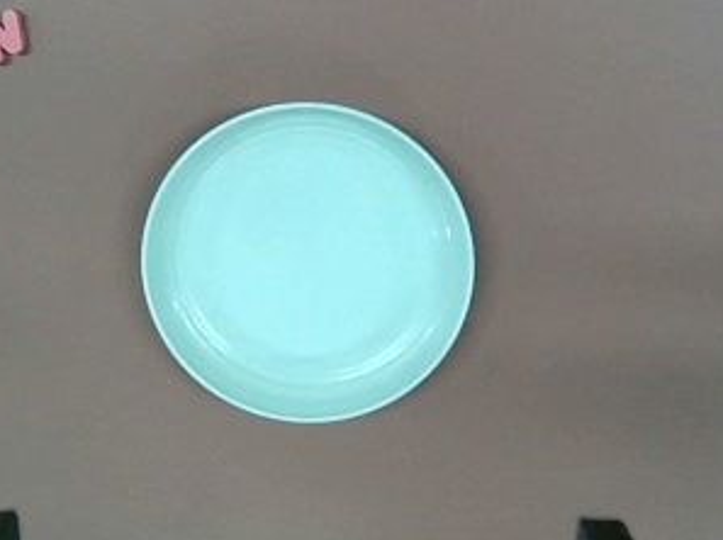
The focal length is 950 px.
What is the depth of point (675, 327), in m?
0.591
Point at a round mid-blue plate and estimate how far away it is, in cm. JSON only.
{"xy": [305, 242], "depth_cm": 57.7}
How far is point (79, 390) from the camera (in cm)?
60.4
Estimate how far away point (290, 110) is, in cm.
54.3
